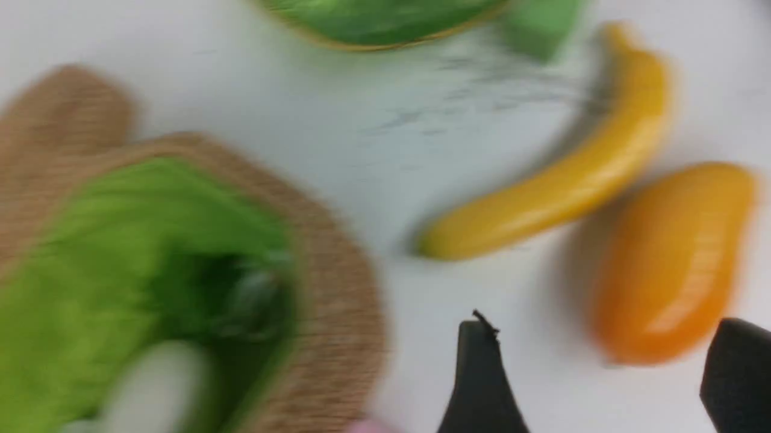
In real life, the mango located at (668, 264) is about 10.8 centimetres long.
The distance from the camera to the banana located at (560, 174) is 30.5 centimetres.
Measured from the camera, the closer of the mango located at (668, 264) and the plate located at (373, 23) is the mango.
